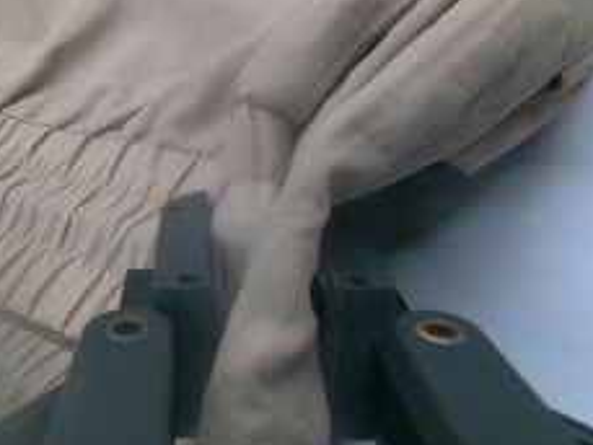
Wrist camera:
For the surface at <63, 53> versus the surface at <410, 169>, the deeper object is the surface at <63, 53>.
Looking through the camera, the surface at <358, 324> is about 8 centimetres away.
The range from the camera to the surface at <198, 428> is 8 centimetres.
